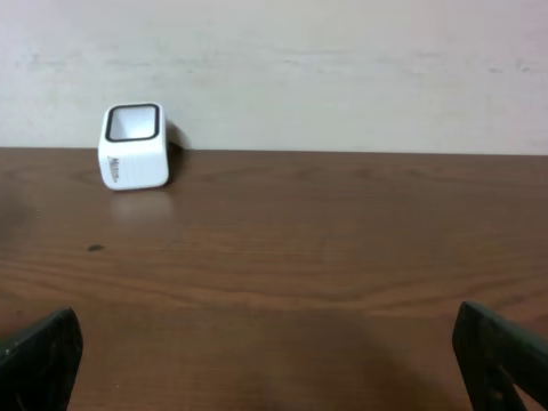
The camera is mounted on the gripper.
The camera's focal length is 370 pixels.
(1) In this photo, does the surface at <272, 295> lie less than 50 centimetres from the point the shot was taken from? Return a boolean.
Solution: True
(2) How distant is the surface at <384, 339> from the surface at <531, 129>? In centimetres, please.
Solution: Around 47.3 centimetres, point to point.
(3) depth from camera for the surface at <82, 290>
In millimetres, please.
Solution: It's about 337 millimetres away.
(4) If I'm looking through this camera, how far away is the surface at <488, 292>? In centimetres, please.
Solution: The depth is 33.8 centimetres.
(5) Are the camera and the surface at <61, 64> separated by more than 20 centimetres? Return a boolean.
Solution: True
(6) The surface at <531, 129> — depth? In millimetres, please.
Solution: The camera is 576 millimetres from the surface at <531, 129>.
